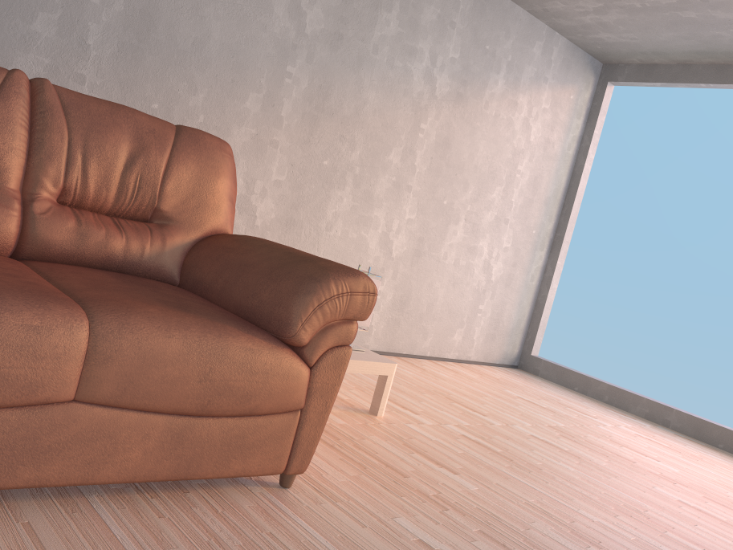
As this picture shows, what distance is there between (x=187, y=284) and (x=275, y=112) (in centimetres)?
168

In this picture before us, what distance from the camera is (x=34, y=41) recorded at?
9.51ft

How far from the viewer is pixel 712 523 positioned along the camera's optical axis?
286 centimetres

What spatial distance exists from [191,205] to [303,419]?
33.6 inches

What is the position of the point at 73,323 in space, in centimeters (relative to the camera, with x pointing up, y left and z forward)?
(-10, 63, 151)

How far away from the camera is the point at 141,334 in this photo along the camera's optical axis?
1610 mm

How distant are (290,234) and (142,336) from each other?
2384 millimetres

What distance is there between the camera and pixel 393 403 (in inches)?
134

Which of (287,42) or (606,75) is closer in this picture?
(287,42)

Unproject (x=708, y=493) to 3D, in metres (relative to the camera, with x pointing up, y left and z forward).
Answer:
(-1.00, -1.57, 3.32)

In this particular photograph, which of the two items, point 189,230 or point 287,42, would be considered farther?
point 287,42

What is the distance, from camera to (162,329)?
1.65 meters

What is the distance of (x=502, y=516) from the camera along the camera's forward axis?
7.51 ft

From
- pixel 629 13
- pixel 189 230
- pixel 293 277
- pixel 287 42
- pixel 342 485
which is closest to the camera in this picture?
pixel 293 277

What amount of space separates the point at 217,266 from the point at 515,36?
11.1 ft

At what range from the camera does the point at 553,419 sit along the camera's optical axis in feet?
13.3

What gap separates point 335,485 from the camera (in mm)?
2164

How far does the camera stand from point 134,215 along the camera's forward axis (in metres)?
2.29

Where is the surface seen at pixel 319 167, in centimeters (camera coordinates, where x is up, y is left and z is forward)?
(60, 27, 399)

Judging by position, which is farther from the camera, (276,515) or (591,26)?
(591,26)

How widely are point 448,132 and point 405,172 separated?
1.44 feet

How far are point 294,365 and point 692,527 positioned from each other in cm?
179

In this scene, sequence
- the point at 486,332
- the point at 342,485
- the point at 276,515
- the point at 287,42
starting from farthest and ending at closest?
the point at 486,332
the point at 287,42
the point at 342,485
the point at 276,515
